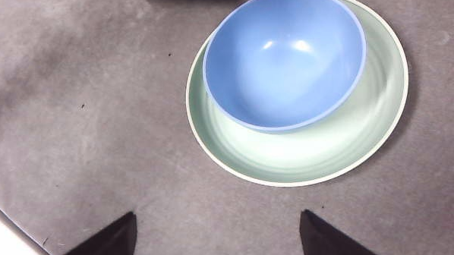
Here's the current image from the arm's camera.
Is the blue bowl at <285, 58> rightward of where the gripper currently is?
Yes.
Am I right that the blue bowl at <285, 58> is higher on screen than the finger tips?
Yes.
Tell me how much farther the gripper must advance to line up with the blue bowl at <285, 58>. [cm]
Roughly 25.1 centimeters.
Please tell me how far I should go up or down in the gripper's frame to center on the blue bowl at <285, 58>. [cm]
Up: 2.3 centimeters.
